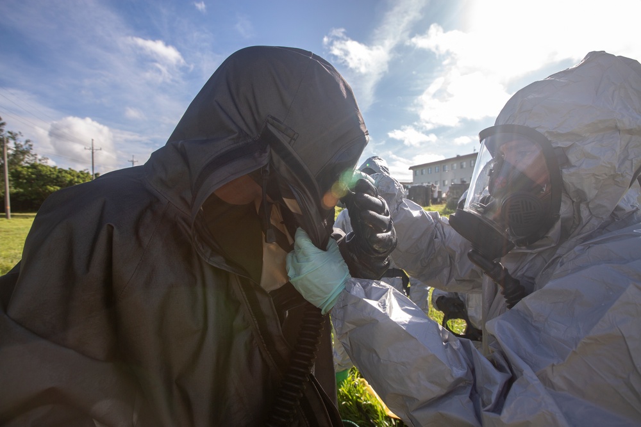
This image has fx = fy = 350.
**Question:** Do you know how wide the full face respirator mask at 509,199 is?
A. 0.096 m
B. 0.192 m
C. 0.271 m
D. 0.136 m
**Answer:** D

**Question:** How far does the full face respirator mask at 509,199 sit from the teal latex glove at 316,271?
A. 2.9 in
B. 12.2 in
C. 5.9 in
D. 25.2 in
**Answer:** B

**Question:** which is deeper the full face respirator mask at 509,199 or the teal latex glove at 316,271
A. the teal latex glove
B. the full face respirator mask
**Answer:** B

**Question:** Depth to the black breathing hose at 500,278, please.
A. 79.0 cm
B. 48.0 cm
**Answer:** B

